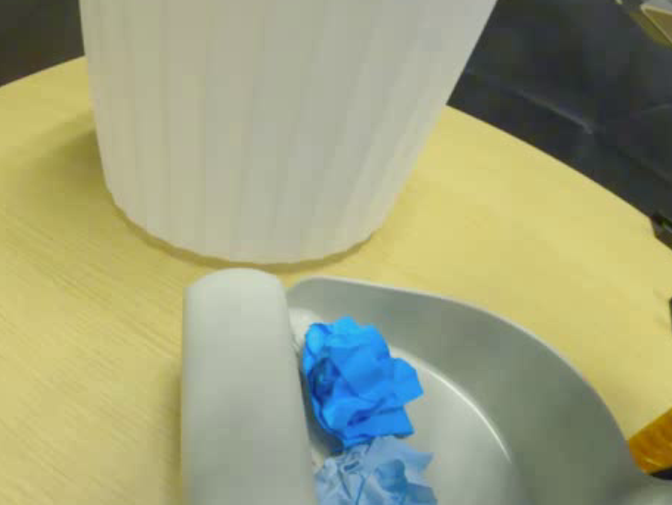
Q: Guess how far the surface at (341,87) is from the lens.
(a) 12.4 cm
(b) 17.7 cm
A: b
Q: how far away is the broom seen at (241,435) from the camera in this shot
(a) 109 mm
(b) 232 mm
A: a
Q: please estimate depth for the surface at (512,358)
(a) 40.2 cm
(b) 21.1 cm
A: b
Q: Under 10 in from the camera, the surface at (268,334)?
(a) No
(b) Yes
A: b
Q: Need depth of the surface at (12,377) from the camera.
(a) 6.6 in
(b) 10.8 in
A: a
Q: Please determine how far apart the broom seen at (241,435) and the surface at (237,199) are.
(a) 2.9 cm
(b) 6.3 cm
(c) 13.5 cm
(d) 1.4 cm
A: c
